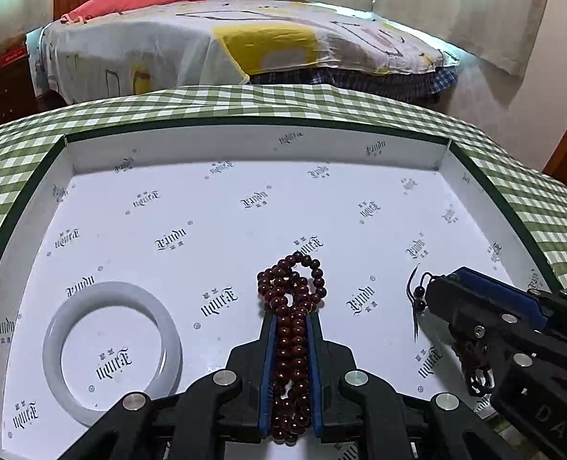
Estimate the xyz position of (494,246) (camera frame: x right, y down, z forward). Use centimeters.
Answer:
(16.5, 1.0, 18.7)

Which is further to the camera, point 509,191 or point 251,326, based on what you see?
point 509,191

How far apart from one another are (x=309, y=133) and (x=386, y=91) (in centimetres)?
76.2

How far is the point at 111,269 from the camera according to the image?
0.453ft

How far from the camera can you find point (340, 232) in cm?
17.7

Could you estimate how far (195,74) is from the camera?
1.261ft

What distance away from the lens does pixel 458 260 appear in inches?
6.88

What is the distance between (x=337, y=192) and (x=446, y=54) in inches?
60.18

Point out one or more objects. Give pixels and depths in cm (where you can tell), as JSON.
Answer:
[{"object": "bead strand", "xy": [292, 319]}, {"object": "bangle", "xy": [113, 352]}, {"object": "shallow tray", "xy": [21, 247]}, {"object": "bed", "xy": [216, 48], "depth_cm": 35.0}]

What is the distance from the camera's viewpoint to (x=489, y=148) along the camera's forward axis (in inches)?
15.95

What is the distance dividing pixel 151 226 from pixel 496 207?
0.25m

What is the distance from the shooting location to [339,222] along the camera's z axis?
18.3cm

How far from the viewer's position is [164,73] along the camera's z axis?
0.43 meters

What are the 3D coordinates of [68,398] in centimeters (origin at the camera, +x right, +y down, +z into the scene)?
(-9.4, 7.0, 8.4)

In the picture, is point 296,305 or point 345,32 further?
point 345,32

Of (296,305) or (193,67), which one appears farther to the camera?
(193,67)

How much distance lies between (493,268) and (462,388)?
0.10 metres

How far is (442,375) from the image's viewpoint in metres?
0.12
